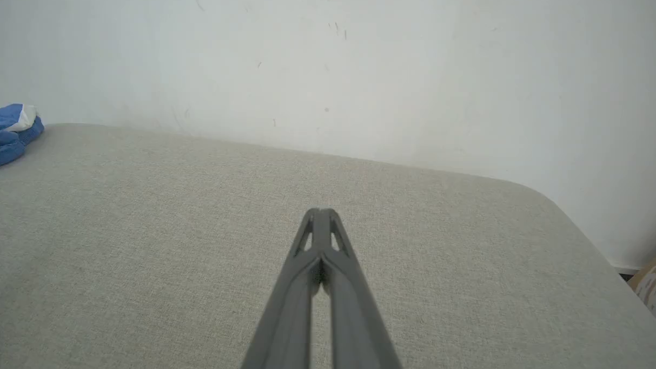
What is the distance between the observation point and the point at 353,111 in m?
0.59

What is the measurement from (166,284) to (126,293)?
3.4cm

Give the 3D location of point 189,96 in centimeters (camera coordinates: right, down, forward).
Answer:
(-33.5, -21.1, 62.8)

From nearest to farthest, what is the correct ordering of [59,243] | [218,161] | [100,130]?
[59,243]
[218,161]
[100,130]

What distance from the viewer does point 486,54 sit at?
0.49 meters

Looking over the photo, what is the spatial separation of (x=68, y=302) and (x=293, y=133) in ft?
1.65

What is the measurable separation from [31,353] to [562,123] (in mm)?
837

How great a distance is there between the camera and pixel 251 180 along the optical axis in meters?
0.38

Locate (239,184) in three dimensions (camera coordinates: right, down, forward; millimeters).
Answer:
(-124, 1, 368)

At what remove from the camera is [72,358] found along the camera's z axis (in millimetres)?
192

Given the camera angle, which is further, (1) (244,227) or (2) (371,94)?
(2) (371,94)

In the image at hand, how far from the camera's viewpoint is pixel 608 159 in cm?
56.9

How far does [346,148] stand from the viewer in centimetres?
64.5

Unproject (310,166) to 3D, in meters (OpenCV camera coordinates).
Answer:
(-0.029, -0.029, 0.441)

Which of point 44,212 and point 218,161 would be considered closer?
point 44,212

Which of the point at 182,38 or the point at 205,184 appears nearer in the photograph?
the point at 205,184

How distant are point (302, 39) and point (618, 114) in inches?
25.69

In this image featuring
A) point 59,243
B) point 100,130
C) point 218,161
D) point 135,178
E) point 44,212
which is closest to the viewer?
point 59,243

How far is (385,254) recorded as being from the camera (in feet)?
0.96

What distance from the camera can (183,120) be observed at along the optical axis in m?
0.67

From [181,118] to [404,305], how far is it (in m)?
0.67

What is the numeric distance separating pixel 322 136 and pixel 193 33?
34.7 centimetres

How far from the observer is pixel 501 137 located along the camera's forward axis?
22.68 inches
